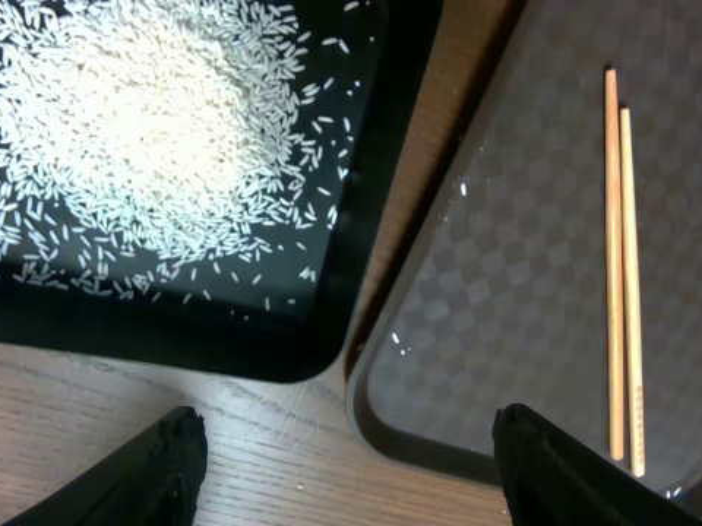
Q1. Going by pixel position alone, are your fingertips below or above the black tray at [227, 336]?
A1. below

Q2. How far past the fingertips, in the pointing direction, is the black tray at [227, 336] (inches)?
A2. 4.7

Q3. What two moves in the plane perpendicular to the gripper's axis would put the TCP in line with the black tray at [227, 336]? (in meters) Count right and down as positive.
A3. -0.057, 0.061

